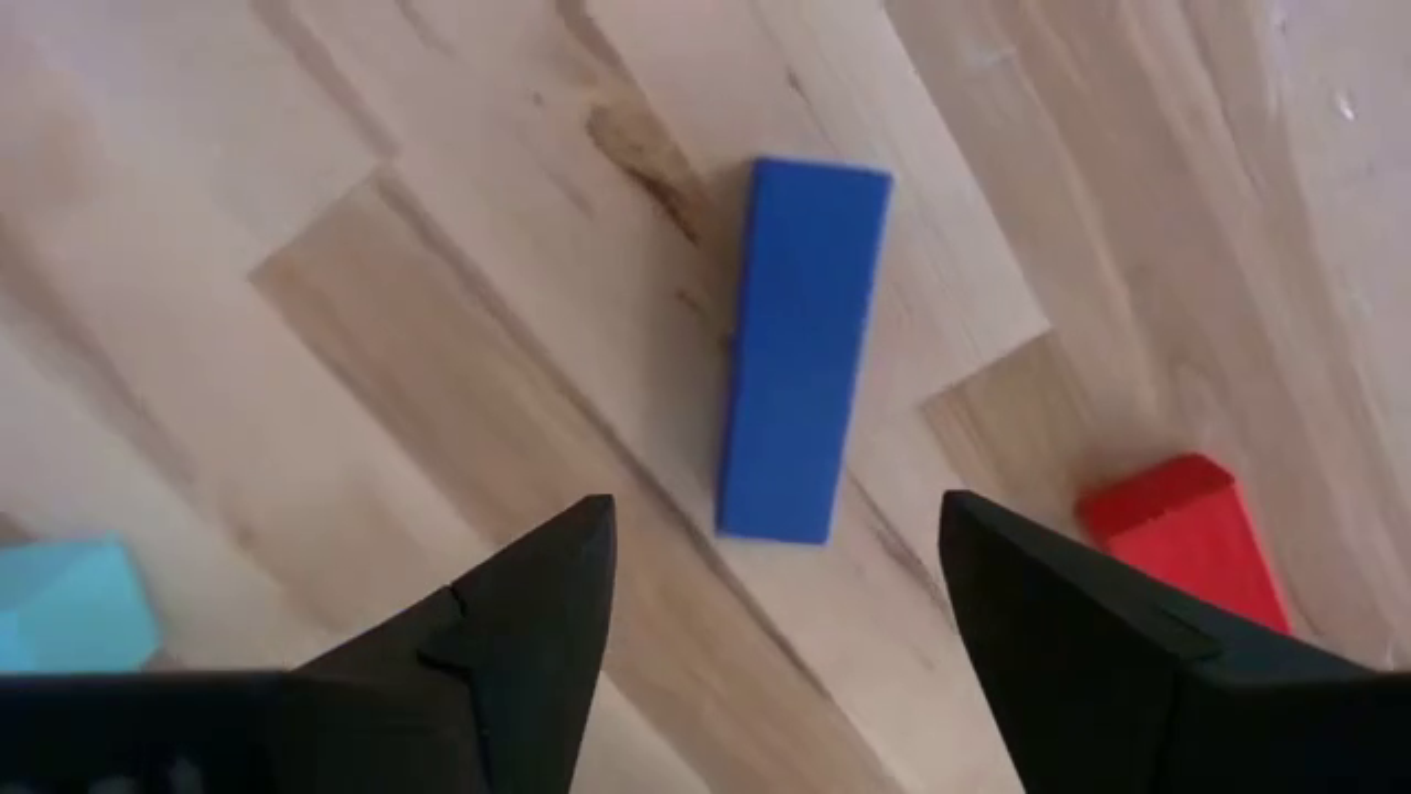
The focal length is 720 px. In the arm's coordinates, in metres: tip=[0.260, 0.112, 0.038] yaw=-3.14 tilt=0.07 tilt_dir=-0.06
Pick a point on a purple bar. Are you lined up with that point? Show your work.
Purple bar: at (803, 349)
Going straight down, the gripper lands at: (783, 429)
Offset right in the image ≈ 0.003 m
Offset up in the image ≈ 0.016 m
Image right, in the arm's axes = (cos(yaw), sin(yaw)) = (cos(-3.14), sin(-3.14)) = (-1.000, -0.002)
Image up, in the arm's axes = (-sin(yaw), cos(yaw)) = (0.002, -1.000)
Move = offset right × image right + offset up × image up = 0.003 × (-1.000, -0.002) + 0.016 × (0.002, -1.000) = (-0.003, -0.016) m
New position = tip + move = (0.260, 0.112) + (-0.003, -0.016) = (0.257, 0.096) m
Distance to move = √((-0.003)² + (-0.016)²) = 0.016 m
Lined up (within 0.02 m)? 0.016 < 0.02, so yes
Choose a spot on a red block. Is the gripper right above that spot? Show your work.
Red block: at (1182, 537)
Going straight down, the gripper lands at: (783, 429)
Offset right in the image ≈ 0.086 m
Offset up in the image ≈ -0.025 m
Image right, in the arm's axes = (cos(yaw), sin(yaw)) = (cos(-3.14), sin(-3.14)) = (-1.000, -0.002)
Image up, in the arm's axes = (-sin(yaw), cos(yaw)) = (0.002, -1.000)
Move = offset right × image right + offset up × image up = 0.086 × (-1.000, -0.002) + (-0.025) × (0.002, -1.000) = (-0.086, 0.025) m
New position = tip + move = (0.260, 0.112) + (-0.086, 0.025) = (0.174, 0.137) m
Distance to move = √((-0.086)² + 0.025²) = 0.090 m
Lined up (within 0.02 m)? 0.090 ≥ 0.02, so no
